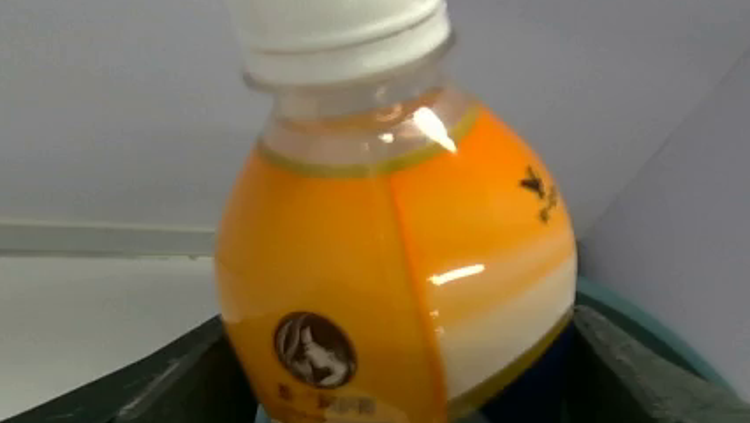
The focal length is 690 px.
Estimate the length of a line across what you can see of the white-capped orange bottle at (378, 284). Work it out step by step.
Physical span ≈ 6.1 cm
Edges: (221, 290), (575, 277)
Apparent span = √((575 - 221)² + (290 - 277)²) = 354 px
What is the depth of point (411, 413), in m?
0.105
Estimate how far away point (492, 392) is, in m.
0.107
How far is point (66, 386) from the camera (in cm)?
42.1
